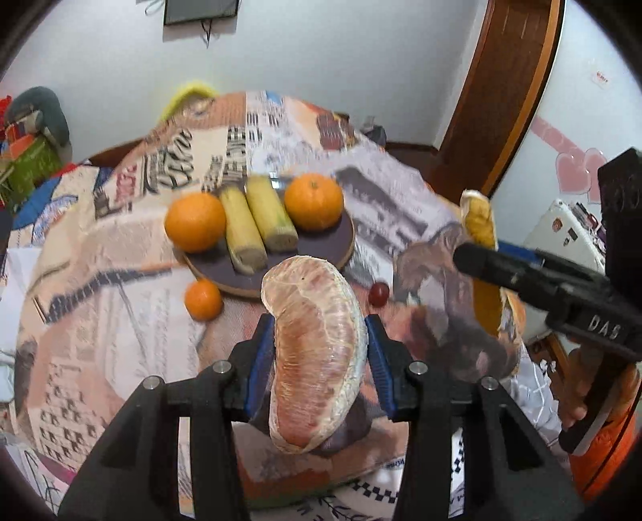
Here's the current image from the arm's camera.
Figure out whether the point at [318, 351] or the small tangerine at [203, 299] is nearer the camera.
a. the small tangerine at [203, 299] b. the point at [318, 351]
b

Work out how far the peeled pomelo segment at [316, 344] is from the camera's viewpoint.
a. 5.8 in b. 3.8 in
b

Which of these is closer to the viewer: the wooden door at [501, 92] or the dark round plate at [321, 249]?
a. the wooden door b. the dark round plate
b

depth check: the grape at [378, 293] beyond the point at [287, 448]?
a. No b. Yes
b

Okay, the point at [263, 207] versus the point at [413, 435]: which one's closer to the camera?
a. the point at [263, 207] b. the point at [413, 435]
b

